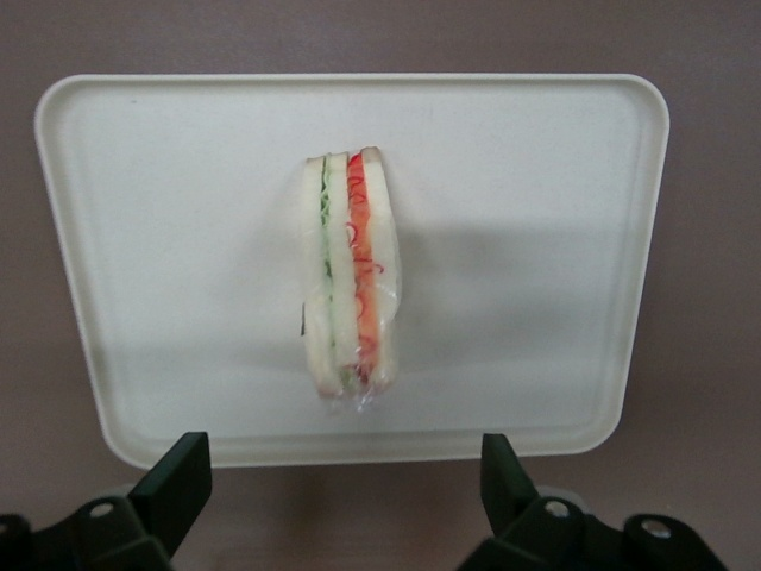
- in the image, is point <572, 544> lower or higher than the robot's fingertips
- Lower.
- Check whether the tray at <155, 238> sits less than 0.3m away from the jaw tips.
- Yes.
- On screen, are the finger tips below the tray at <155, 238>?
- Yes.
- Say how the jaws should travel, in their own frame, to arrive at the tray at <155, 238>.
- Left 0.135m; up 0.064m; forward 0.147m.
